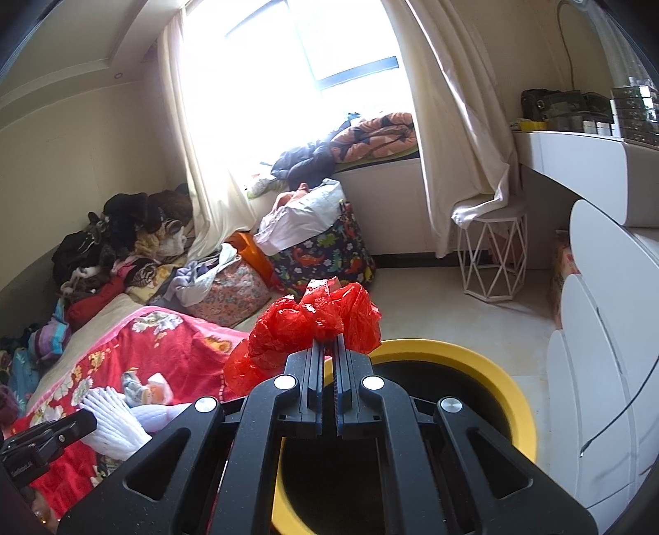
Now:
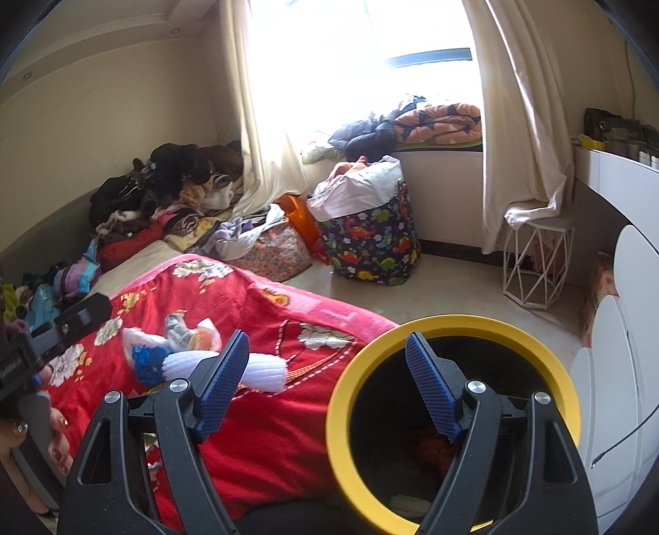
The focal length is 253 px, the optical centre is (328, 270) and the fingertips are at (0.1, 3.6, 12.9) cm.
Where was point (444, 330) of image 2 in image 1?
[378, 357]
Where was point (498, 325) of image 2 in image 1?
[429, 344]
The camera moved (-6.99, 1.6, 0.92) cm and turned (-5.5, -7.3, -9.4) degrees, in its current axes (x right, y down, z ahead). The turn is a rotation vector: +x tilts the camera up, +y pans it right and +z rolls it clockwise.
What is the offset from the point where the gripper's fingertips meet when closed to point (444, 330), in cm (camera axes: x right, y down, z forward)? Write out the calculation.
In image 1: (378, 357)
Lens distortion: too large to triangulate
Depth: about 28.5 cm
Right of the camera: about 14.5 cm
Down from the camera: about 7.5 cm
From the fingertips = (right, down, depth) - fingertips = (14.5, 7.5, 28.5) - (0.1, 3.6, 12.9) = (14.4, 3.9, 15.6) cm
Between the fingers? no
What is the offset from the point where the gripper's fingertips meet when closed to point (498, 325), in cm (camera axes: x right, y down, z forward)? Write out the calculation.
In image 1: (429, 344)
Lens distortion: too large to triangulate
Depth: about 26.0 cm
Right of the camera: about 21.5 cm
Down from the camera: about 7.0 cm
From the fingertips = (right, down, depth) - fingertips = (21.5, 7.0, 26.0) - (0.1, 3.6, 12.9) = (21.4, 3.4, 13.1) cm
Between the fingers? no
